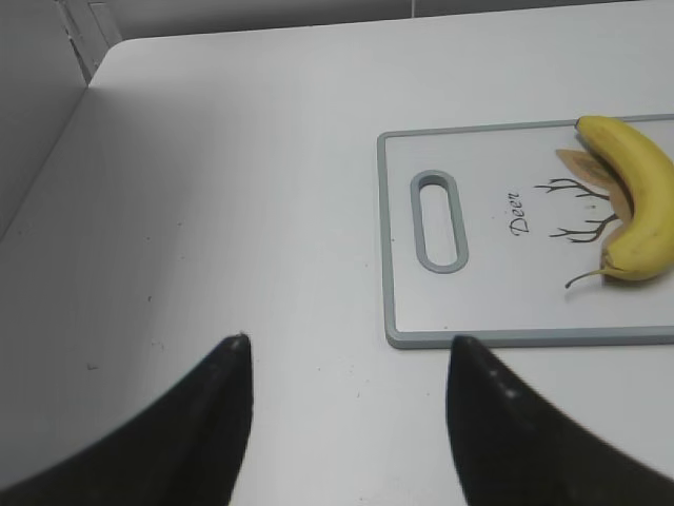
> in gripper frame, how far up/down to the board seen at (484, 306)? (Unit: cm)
The gripper should go 10.3 cm down.
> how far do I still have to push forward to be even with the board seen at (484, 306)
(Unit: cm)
That'd be 22.8 cm.
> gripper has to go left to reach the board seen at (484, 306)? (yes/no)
no
